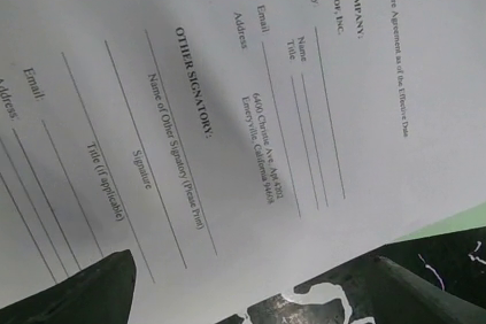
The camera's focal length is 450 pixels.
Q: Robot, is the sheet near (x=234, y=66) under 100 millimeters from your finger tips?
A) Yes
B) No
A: A) Yes
